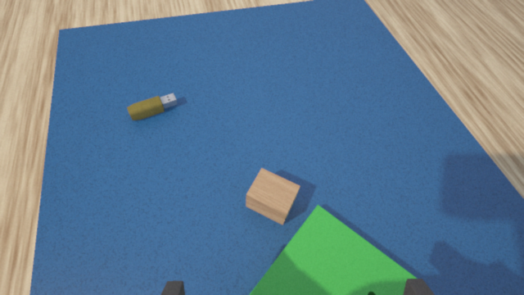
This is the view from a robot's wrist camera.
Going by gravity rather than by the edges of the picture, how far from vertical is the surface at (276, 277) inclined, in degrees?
Roughly 90°.
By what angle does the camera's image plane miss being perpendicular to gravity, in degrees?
Roughly 33°.
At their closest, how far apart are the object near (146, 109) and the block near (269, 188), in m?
Roughly 0.099 metres.
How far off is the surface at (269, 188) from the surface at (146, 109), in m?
Roughly 0.123 metres.
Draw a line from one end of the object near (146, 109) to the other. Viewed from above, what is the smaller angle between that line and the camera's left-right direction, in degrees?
Roughly 28°.
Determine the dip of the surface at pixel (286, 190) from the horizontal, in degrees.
Roughly 0°.
